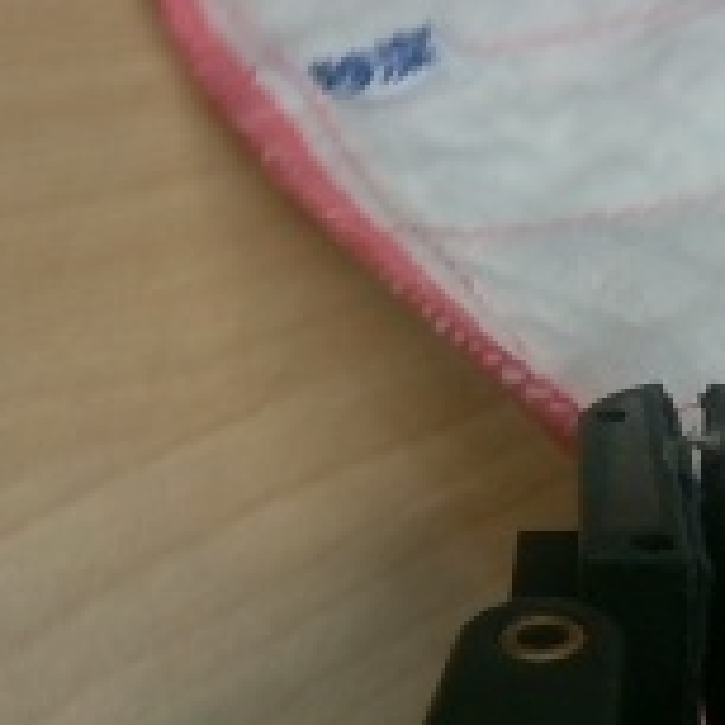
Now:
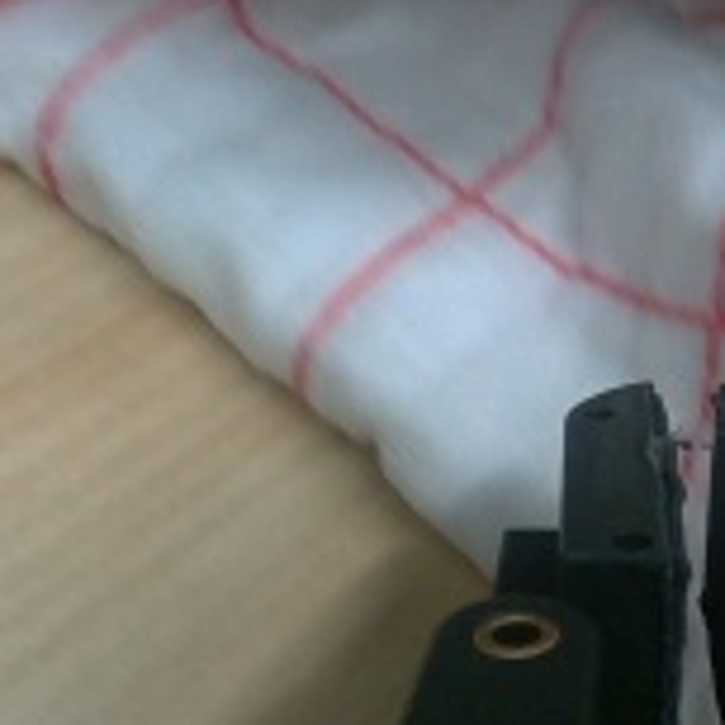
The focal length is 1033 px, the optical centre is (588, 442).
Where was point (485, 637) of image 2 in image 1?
on the gripper
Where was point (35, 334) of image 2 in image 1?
out of view
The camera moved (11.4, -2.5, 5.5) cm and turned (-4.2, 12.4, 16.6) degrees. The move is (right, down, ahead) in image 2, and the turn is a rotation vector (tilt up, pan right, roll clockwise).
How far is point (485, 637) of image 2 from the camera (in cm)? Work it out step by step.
In image 1: it moves with the camera, so can't triangulate
Depth by eye: about 7.2 cm
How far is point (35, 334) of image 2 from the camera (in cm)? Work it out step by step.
In image 1: out of view, so can't triangulate
Depth by eye: about 12.7 cm
